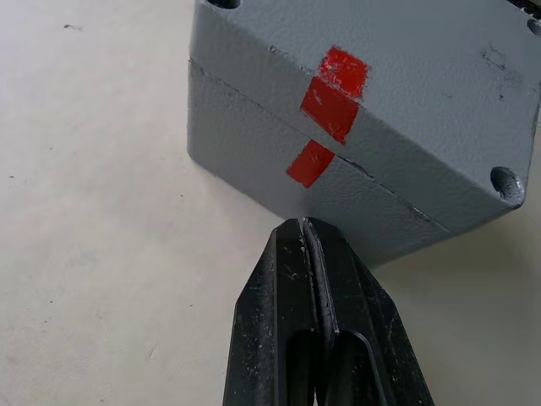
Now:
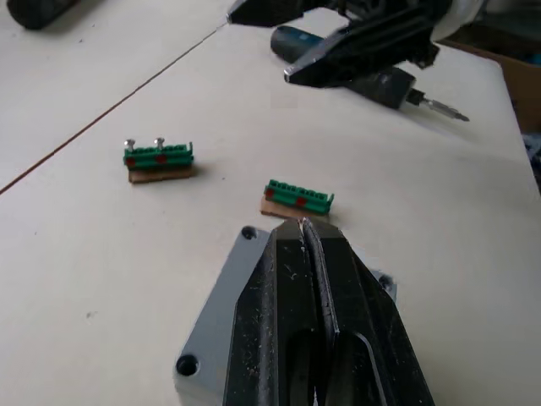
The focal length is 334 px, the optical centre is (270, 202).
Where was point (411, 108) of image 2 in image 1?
out of view
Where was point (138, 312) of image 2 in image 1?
[137, 49]
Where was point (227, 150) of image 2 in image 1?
out of view
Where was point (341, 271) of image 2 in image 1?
on the gripper
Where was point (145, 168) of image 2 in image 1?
out of view
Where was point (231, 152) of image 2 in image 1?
out of view
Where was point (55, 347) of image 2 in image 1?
[13, 56]
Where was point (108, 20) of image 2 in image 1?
out of view
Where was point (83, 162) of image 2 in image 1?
out of view
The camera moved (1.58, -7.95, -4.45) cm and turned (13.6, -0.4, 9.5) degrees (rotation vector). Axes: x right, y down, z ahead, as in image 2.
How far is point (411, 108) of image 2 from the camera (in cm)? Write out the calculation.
Same point in image 1: out of view, so can't triangulate
Depth ≈ 38.0 cm
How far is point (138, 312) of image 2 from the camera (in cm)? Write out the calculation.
Same point in image 1: (137, 49)
Lens distortion: small
With the camera's turn undone = (137, 49) rotated by (-13.6, 0.4, -9.5) degrees = (133, 158)
Shift in y = 158 - 312 = -154 px
Pixels from centre = 158 - 202 = -44 px
Depth = (focal length * move down - pixels from centre * move ahead) / shift = (334 * (-7.95) - (-44) * (-4.45)) / (-154) = (-2655.3 - 195.8) / (-154) = -2851.1 / (-154) = 18.5 cm
